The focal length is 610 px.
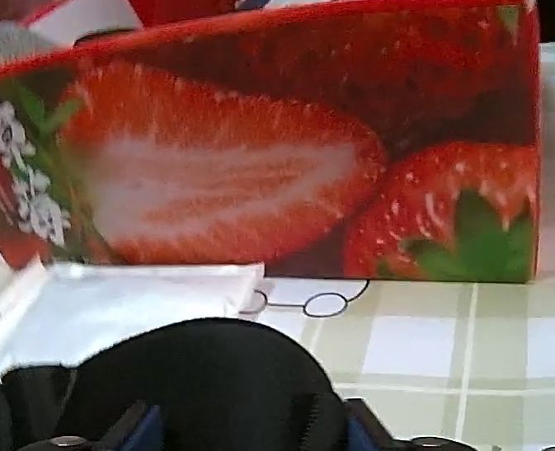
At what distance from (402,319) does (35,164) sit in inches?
7.68

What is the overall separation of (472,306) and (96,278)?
190 mm

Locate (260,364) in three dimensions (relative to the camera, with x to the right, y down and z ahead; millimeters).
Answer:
(-4, 36, 157)

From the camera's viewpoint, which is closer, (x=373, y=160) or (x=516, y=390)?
(x=516, y=390)

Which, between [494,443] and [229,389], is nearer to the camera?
[229,389]

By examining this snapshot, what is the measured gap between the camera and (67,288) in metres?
0.32

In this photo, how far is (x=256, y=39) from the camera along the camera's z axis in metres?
0.22

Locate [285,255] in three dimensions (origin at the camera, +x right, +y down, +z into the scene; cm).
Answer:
(0.4, 1.4, 28.4)

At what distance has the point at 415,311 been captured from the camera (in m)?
0.26

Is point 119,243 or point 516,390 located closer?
point 516,390

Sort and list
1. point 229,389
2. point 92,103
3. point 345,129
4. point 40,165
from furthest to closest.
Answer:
point 40,165
point 92,103
point 345,129
point 229,389

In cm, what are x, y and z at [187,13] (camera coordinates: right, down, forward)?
(-6.9, -16.9, 46.5)

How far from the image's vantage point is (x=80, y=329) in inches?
11.18

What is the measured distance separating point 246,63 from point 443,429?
15.3cm

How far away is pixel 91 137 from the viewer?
0.27 meters

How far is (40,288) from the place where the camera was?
32.5 centimetres

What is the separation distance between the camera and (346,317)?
0.27 meters

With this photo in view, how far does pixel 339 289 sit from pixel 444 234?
0.187ft

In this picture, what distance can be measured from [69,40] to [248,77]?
23.4cm

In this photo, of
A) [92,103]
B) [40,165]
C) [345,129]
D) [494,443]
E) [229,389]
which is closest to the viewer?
[229,389]

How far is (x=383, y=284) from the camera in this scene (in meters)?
0.28

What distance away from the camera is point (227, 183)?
0.881 ft

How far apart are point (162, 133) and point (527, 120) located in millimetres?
149
